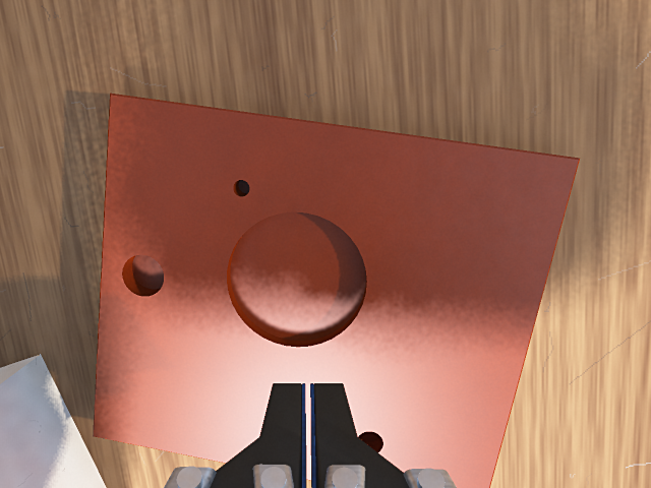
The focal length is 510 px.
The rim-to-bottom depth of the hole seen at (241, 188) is 7 mm.
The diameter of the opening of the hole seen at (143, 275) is 13 mm.
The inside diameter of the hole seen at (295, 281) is 41 mm.
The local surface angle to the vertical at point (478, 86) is 90 degrees.
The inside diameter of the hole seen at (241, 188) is 5 mm.
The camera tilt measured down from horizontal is 77 degrees.
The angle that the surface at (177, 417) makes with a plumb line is 90 degrees.
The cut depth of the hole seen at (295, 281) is 5 mm.
